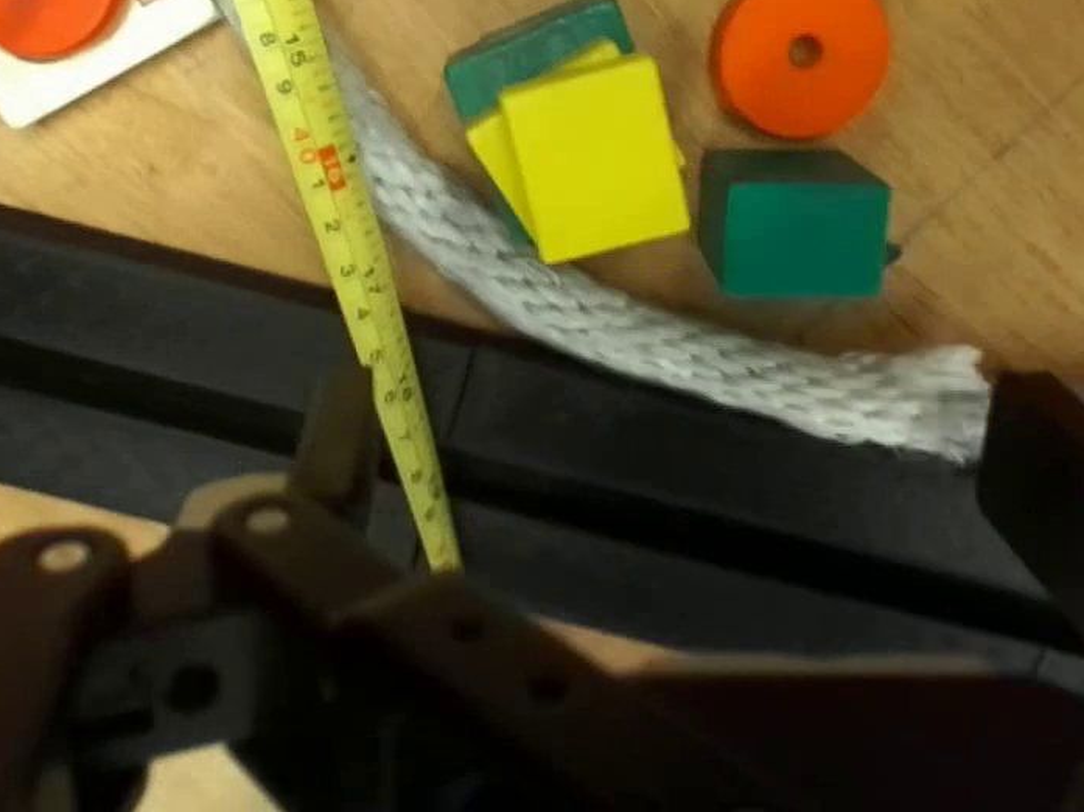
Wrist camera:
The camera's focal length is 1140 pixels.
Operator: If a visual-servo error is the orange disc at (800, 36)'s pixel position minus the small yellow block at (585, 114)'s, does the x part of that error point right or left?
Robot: right
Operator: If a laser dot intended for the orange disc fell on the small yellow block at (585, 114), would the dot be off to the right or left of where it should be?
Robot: left
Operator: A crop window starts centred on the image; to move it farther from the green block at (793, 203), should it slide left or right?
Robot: left
